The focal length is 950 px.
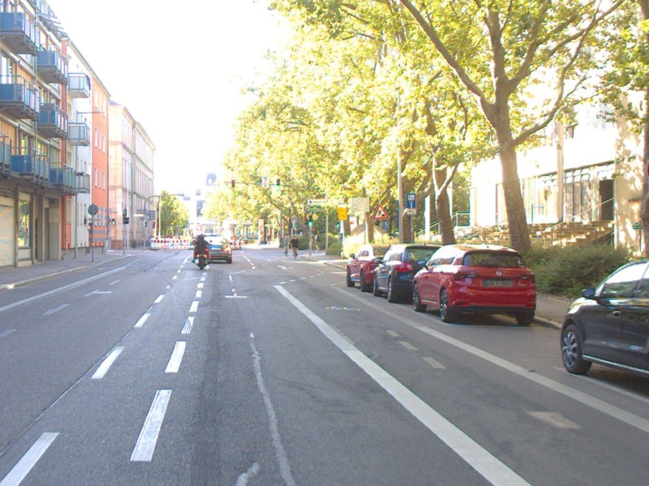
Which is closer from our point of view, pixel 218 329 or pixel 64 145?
pixel 218 329

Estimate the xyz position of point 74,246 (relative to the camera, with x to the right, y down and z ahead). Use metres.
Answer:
(-15.35, 0.23, 57.25)

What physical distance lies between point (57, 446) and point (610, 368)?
6871mm

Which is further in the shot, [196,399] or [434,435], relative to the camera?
[196,399]

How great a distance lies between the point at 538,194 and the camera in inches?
2568

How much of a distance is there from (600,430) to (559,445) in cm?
76

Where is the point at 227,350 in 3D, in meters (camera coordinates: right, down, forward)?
(-1.36, 1.43, 13.17)

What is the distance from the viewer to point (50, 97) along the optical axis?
50628mm

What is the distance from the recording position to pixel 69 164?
56.3 metres

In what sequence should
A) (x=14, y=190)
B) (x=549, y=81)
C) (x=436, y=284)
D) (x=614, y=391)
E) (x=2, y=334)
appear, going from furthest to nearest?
(x=14, y=190)
(x=549, y=81)
(x=436, y=284)
(x=2, y=334)
(x=614, y=391)

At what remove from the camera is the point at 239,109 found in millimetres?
62258

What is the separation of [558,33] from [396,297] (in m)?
14.5

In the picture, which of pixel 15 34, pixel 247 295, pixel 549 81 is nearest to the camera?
pixel 247 295

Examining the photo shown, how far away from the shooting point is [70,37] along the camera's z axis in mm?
53478

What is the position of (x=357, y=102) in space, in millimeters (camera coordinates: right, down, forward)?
(1781, -7184, 51012)

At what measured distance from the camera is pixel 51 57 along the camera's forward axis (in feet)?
150

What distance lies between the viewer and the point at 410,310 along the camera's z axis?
21568mm

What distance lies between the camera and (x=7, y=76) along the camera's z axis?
130 feet

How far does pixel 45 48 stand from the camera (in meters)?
48.5

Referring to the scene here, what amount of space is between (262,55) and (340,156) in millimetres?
12361

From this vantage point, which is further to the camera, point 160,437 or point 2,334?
point 2,334

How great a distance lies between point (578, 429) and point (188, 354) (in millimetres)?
5851

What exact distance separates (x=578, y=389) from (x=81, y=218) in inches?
2111
